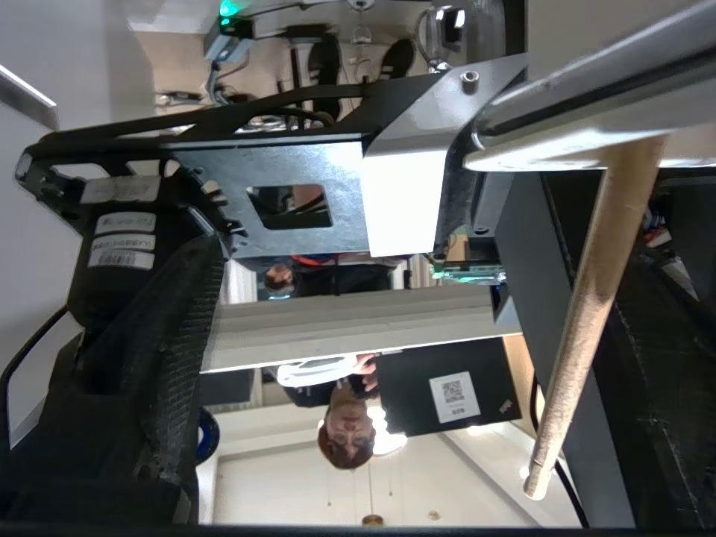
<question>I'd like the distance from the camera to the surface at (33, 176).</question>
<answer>The estimated depth of the surface at (33, 176) from the camera is 30.4 cm.</answer>
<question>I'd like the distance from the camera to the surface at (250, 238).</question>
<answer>The estimated depth of the surface at (250, 238) from the camera is 36.9 cm.</answer>
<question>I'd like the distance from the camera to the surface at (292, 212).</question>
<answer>The estimated depth of the surface at (292, 212) from the camera is 34.0 cm.</answer>
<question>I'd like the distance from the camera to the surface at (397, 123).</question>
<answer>The estimated depth of the surface at (397, 123) from the camera is 27.3 cm.</answer>
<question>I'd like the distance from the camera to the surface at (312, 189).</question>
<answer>The estimated depth of the surface at (312, 189) from the camera is 31.5 cm.</answer>
